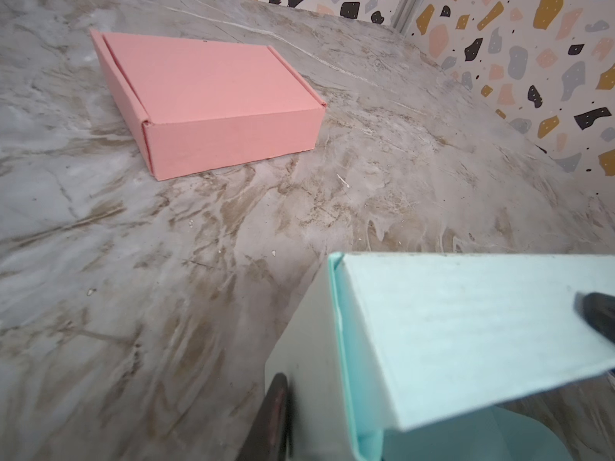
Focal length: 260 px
Determine the lateral and vertical displacement of the end effector required to align it with the folded pink box located at (203, 103) in the gripper's own frame. [centimeters] Leave out the unit. Positive means left and up. [+7.1, +8.7]
Along the tool's pointing axis, how far past the tip is the folded pink box located at (203, 103)? [centimeters] Leave out the unit. 14.4
